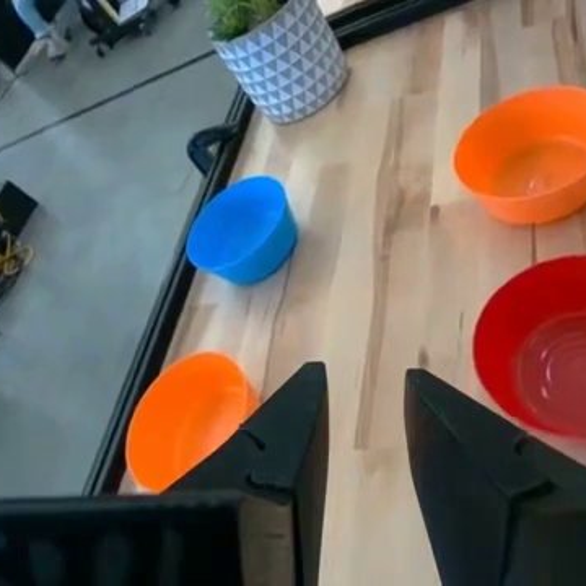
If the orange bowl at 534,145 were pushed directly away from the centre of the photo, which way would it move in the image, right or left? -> right
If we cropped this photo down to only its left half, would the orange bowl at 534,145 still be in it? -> no
